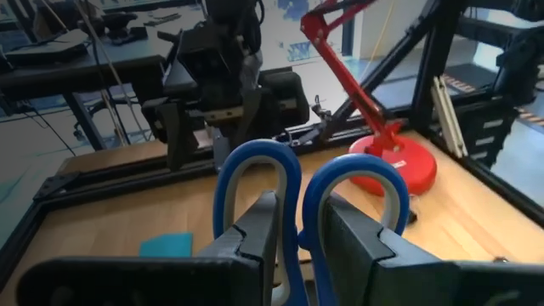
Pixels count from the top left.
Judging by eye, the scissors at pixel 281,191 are 9.7 centimetres from the camera.
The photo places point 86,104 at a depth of 224.5 centimetres.
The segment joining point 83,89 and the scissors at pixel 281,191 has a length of 78.3 centimetres.
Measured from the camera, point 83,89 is 68.6 centimetres away.
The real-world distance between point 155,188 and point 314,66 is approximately 273.6 centimetres.
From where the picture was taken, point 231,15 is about 30.1 centimetres away.
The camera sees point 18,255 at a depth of 39.6 centimetres.
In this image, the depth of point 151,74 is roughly 69.7 centimetres.
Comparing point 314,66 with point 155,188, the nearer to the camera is point 155,188.
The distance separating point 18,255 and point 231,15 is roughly 45.1 centimetres.
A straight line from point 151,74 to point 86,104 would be 198.8 centimetres long.
